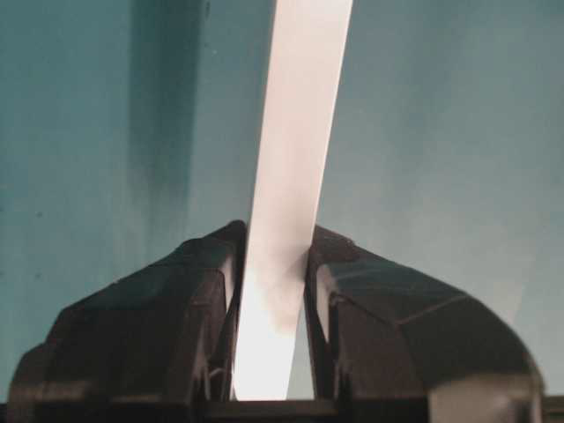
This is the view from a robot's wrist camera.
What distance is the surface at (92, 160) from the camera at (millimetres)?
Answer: It's 288mm away.
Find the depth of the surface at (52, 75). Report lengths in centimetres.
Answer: Roughly 27.0cm from the viewpoint.
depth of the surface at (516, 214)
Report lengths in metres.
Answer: The depth is 0.300m.
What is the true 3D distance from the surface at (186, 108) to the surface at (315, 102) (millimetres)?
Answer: Around 169mm, point to point.
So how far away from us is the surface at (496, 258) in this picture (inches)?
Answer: It's about 12.2in away.
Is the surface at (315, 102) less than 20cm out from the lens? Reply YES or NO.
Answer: YES
